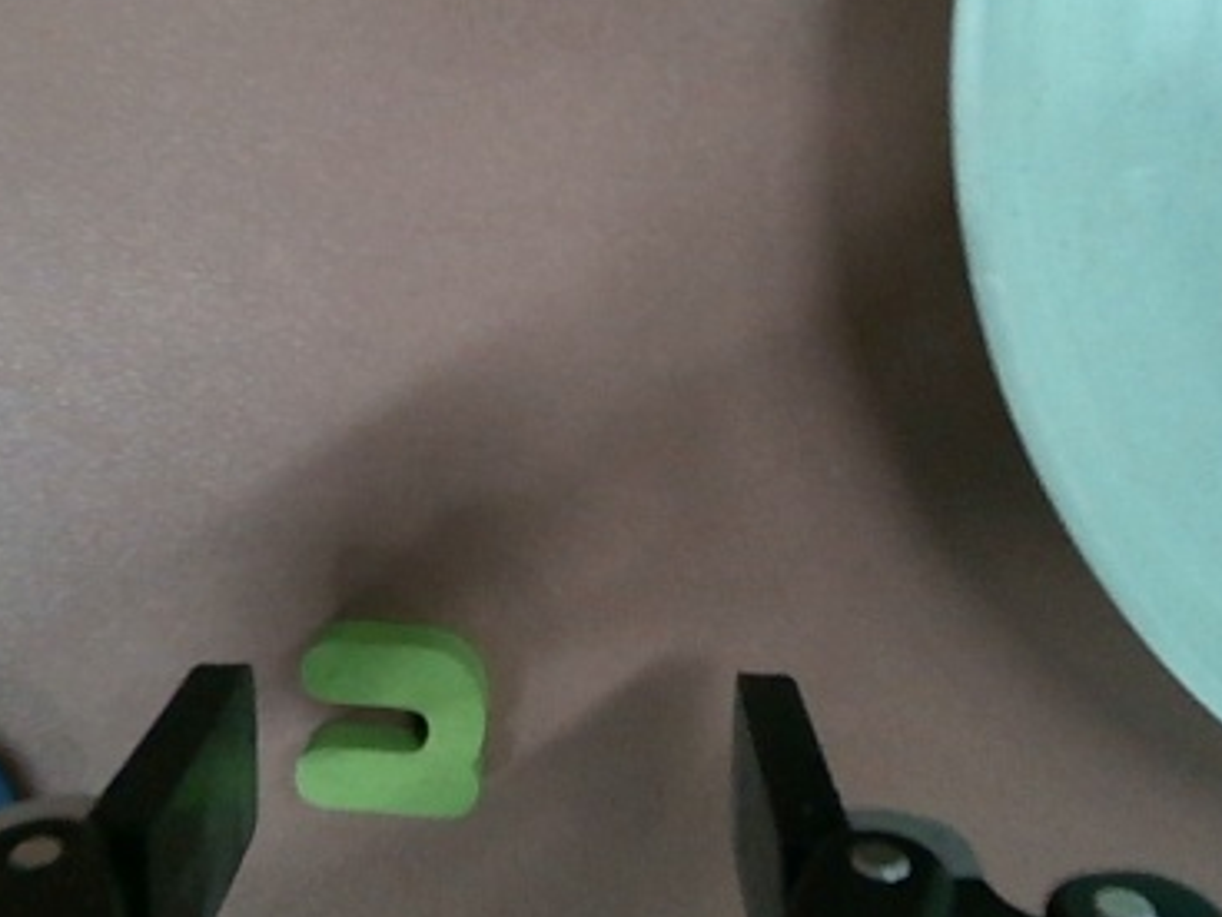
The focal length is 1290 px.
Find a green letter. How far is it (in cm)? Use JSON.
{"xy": [453, 719], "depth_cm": 16.6}
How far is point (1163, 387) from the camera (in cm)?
16.0
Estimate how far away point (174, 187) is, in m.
0.167
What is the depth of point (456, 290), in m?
0.168
